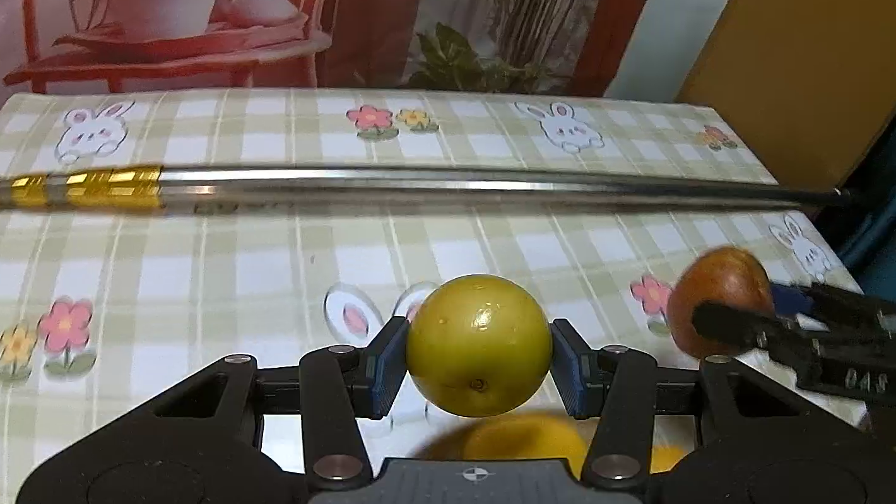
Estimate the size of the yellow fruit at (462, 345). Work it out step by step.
Physical span ≈ 4.3 cm
Edge pixels: (407, 345), (551, 345)
Span in pixels = 551 - 407 = 144 px
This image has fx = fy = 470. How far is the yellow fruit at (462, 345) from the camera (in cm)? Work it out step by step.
Depth = focal length * physical span / span in pixels = 470 * 4.3 / 144 = 14.0 cm
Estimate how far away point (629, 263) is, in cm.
36.7
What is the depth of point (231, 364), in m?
0.090
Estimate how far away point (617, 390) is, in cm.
8.7
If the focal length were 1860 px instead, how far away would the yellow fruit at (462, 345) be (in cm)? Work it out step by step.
Depth = focal length * physical span / span in pixels = 1860 * 4.3 / 144 = 55.5 cm
